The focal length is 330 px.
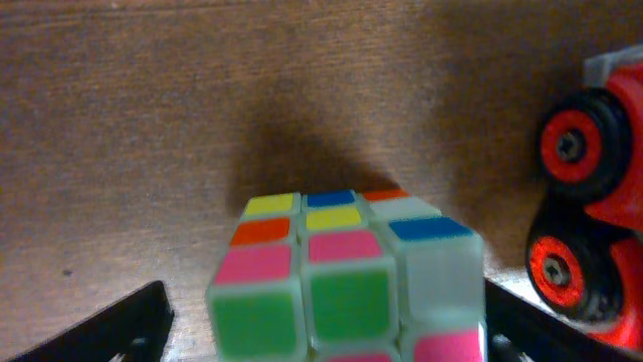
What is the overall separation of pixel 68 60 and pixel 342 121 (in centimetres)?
9.4

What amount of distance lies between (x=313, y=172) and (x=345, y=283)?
0.061m

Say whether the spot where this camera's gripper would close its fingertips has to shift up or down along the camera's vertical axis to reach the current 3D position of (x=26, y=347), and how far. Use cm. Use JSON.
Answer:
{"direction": "down", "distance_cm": 3.2}

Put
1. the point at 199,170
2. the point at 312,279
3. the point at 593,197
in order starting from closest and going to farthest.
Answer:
the point at 312,279, the point at 593,197, the point at 199,170

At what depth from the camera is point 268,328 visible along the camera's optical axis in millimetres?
62

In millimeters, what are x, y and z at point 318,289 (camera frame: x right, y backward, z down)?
(-1, -62, 20)

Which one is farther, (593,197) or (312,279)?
(593,197)

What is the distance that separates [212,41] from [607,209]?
12.9cm

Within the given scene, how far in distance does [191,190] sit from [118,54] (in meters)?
0.051

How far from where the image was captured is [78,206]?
0.118 m

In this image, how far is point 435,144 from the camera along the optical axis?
117 millimetres

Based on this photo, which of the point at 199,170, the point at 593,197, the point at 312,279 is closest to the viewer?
the point at 312,279

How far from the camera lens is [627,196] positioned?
84mm

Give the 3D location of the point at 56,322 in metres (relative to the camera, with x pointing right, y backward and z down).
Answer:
(-0.105, -0.127, 0.055)

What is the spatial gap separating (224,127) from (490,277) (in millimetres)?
116

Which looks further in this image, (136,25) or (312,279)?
(136,25)

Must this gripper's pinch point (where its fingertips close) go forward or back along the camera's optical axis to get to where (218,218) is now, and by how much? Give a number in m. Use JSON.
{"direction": "forward", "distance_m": 0.025}

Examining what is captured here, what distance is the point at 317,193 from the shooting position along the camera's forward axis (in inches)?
4.66

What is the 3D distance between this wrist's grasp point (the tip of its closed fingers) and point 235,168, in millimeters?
54

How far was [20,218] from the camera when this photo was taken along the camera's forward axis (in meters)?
0.118

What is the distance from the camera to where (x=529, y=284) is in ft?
0.424

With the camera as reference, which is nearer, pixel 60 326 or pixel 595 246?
pixel 595 246

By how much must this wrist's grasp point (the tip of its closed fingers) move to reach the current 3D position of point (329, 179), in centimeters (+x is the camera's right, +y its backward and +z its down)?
(0.3, -2.3, -3.5)

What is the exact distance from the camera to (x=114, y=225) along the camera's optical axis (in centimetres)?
12.0

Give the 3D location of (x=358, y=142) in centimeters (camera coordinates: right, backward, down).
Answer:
(1.3, -11.6, -1.4)

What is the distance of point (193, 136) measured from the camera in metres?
0.114
